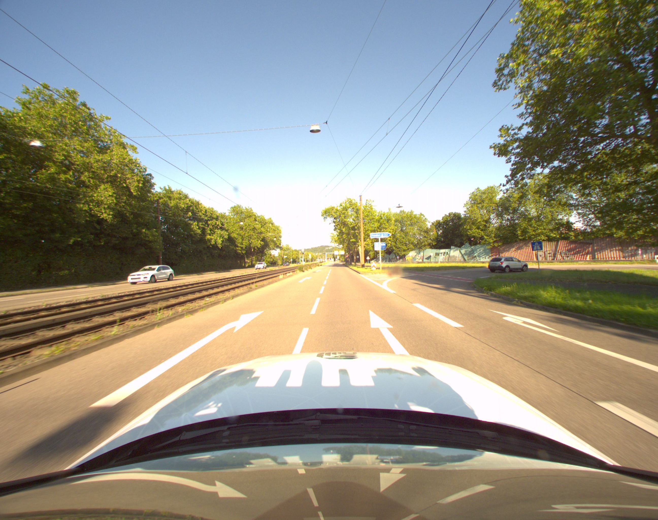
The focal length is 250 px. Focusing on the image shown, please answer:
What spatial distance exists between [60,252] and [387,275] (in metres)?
32.8

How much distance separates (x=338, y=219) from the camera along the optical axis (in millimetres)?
44815

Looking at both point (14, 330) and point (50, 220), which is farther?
point (50, 220)

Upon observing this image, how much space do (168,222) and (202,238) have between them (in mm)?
8207

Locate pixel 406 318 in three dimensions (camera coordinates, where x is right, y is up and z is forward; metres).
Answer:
(1.90, -1.54, 6.40)

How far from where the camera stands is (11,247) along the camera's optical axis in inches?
800

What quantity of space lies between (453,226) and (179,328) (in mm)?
75005

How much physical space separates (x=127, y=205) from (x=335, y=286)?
30019mm

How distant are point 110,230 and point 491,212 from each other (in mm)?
68611

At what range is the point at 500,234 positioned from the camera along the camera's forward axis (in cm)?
6080

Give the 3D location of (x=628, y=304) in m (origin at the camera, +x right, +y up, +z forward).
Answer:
(7.20, -1.12, 6.02)

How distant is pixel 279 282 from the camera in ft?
58.3

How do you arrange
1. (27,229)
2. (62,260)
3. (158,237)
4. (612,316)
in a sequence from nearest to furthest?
1. (612,316)
2. (27,229)
3. (62,260)
4. (158,237)

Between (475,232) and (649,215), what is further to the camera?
(475,232)

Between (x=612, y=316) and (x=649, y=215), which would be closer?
(x=612, y=316)

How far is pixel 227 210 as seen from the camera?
70491 millimetres

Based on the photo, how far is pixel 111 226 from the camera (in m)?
28.3

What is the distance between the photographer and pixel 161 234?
1565 inches

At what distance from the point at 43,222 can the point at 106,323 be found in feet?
78.7

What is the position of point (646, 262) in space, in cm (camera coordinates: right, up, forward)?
(4000, -45, 3142)

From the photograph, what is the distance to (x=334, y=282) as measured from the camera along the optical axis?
17.3 metres

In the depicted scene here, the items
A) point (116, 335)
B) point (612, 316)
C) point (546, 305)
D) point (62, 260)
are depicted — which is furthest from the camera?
point (62, 260)

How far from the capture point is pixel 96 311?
312 inches
